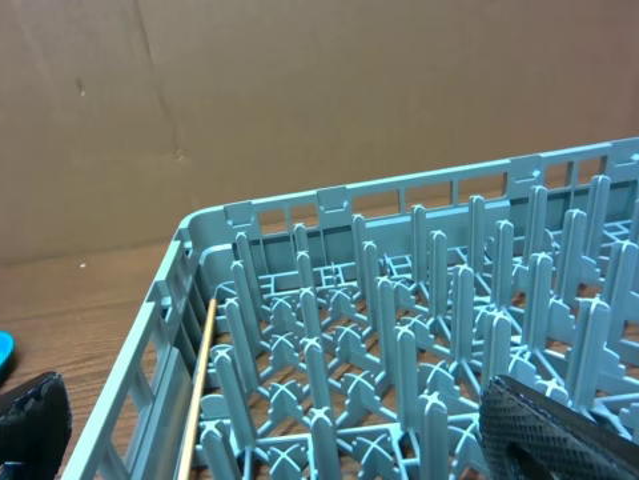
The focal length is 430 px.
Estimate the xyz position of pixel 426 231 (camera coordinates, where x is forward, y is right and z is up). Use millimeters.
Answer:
(438, 104, 9)

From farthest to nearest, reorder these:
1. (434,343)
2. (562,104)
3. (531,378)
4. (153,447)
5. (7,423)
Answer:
(562,104)
(434,343)
(531,378)
(153,447)
(7,423)

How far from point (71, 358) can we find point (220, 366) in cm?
25.7

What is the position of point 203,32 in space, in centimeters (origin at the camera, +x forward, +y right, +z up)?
(51.3, -14.3, 25.4)

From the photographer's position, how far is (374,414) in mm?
301

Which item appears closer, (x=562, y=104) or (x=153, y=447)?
(x=153, y=447)

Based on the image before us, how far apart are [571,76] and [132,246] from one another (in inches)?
25.48

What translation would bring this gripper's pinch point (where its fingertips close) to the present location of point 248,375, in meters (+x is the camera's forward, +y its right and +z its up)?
(0.219, -0.042, -0.065)

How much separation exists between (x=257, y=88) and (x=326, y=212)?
0.220 metres

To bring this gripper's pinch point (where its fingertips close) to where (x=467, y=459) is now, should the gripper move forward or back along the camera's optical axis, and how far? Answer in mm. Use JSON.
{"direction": "forward", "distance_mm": 164}

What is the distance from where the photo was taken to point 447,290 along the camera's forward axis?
384 millimetres

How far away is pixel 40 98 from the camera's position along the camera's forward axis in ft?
1.722

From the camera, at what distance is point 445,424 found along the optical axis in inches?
8.23

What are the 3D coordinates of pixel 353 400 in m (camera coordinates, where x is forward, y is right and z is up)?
(0.300, 0.022, -0.110)

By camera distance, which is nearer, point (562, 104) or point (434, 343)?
point (434, 343)

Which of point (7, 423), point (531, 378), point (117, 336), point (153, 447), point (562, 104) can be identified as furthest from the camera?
point (562, 104)

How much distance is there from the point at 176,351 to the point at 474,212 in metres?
0.302

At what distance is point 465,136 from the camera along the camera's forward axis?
2.009 feet

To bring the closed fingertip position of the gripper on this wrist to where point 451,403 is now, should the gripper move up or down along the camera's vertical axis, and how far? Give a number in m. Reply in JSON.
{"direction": "down", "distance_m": 0.072}

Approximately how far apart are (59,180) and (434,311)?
528 mm

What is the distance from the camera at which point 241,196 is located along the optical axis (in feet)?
2.025

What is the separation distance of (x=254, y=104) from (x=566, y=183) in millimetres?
366

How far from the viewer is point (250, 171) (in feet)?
1.971

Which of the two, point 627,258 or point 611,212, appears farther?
point 611,212

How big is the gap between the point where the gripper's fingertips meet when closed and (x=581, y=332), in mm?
242

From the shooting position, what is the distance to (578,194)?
0.449m

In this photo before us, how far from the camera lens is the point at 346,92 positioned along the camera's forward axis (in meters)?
0.567
